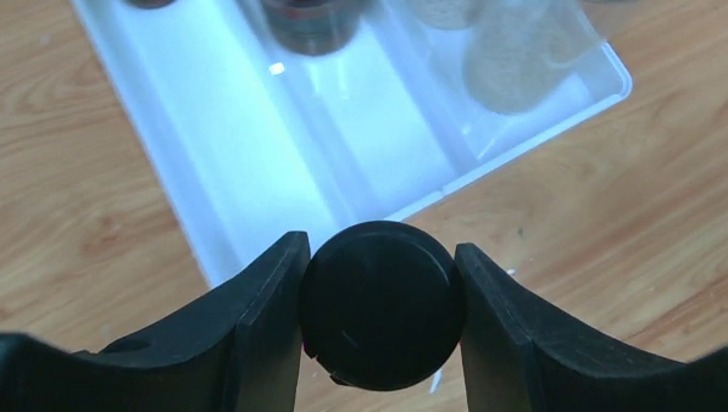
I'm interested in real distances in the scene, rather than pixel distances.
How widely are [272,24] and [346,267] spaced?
0.225 meters

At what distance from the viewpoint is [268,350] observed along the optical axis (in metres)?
0.100

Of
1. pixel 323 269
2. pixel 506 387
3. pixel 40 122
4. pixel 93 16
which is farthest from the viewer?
pixel 40 122

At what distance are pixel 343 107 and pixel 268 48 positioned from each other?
6.3 centimetres

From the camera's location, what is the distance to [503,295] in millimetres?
101

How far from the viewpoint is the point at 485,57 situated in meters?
0.294

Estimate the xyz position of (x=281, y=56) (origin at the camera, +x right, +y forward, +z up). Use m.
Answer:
(-0.054, 0.342, 0.097)

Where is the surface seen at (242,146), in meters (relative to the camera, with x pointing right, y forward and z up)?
(-0.076, 0.333, 0.037)

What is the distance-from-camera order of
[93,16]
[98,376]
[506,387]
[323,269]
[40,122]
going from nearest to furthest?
1. [98,376]
2. [506,387]
3. [323,269]
4. [93,16]
5. [40,122]

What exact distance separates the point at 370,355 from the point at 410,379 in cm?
1.1

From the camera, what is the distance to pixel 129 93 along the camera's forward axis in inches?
11.95

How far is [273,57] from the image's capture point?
13.45 inches

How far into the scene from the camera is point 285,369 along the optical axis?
4.62 inches

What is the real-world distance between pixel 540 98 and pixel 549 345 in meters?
0.264

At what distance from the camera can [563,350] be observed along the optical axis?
0.239 feet

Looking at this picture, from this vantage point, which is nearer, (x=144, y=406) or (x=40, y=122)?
(x=144, y=406)

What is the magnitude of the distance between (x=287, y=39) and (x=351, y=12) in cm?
4.2

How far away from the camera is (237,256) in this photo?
0.323 meters

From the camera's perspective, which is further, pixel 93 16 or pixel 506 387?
pixel 93 16

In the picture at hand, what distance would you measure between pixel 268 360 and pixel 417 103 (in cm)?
26.1

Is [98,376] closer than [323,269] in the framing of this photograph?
Yes

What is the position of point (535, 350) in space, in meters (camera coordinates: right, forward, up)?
(0.024, 0.074, -0.020)

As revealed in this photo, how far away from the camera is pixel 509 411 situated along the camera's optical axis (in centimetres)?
8.4
